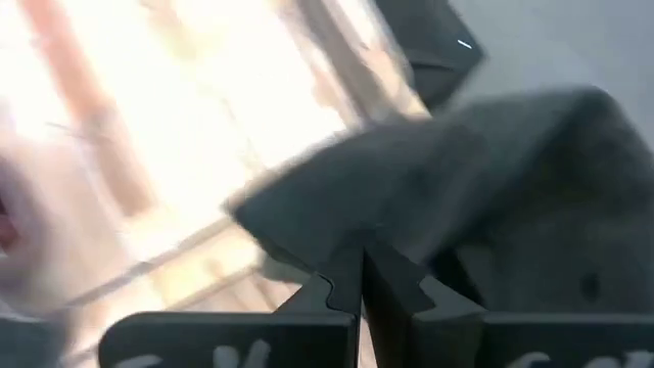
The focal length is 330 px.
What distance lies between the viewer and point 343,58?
11.19 inches

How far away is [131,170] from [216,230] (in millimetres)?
93

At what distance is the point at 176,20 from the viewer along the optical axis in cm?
29.9

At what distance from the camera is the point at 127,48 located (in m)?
0.298

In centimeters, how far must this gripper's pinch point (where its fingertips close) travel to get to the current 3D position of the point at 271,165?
18.6

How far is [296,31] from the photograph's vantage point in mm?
293

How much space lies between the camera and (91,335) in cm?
27.2

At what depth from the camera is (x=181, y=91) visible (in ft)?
0.959

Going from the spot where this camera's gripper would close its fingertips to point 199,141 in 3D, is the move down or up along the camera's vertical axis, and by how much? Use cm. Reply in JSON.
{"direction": "up", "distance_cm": 5.7}

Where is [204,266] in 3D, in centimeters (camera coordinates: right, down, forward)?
(-10.2, 6.7, 27.5)

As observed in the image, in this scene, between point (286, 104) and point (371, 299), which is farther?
point (286, 104)

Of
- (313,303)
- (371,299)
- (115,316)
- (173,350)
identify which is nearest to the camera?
(173,350)

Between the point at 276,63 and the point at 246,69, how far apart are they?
0.087 feet

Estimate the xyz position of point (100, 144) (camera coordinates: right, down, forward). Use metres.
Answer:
(-0.200, -0.036, 0.290)

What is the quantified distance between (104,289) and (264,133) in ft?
0.617

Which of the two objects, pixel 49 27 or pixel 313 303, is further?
pixel 49 27

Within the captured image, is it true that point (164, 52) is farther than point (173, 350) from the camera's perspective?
Yes

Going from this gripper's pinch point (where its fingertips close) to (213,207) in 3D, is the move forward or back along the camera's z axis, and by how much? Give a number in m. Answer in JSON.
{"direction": "forward", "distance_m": 0.171}

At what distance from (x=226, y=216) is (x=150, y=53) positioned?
164 mm

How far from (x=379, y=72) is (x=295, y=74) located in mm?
73

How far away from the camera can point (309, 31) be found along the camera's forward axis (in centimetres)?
29.3

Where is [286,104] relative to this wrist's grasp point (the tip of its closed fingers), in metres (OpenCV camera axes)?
(-0.046, -0.089, 0.178)

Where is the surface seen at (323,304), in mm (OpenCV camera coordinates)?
(-1, 22, 61)

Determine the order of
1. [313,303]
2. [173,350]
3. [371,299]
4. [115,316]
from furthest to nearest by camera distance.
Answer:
1. [115,316]
2. [371,299]
3. [313,303]
4. [173,350]

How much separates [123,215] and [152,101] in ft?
0.336

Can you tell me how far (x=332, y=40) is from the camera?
28.6 cm

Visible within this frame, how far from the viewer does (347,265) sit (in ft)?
0.256
